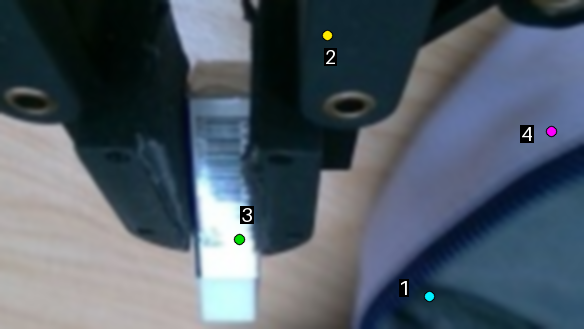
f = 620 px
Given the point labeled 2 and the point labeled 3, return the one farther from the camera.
the point labeled 3
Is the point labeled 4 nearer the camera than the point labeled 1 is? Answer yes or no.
yes
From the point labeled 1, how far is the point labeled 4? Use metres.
about 0.081 m
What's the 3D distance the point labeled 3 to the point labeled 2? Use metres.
about 0.048 m
